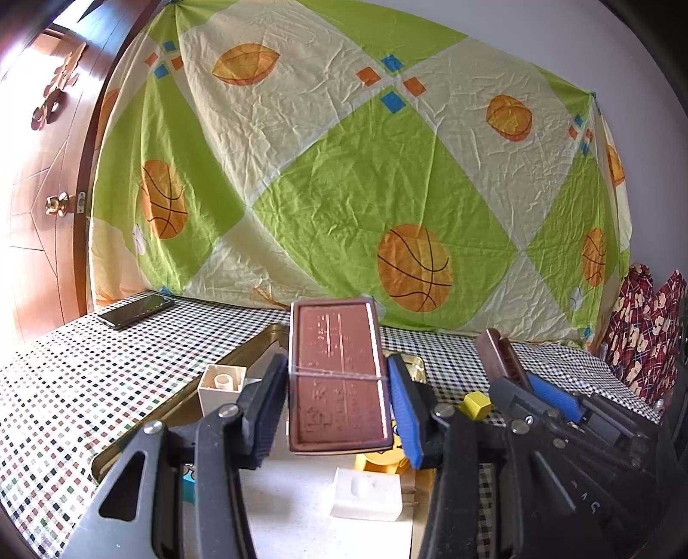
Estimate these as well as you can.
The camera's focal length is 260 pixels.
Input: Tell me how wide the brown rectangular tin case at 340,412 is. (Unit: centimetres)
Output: 4.1 cm
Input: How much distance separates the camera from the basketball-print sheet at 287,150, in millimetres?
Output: 403 mm
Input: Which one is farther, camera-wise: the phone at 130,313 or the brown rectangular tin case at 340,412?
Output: the phone
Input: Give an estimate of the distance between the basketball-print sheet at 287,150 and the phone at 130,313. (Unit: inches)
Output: 15.7 in
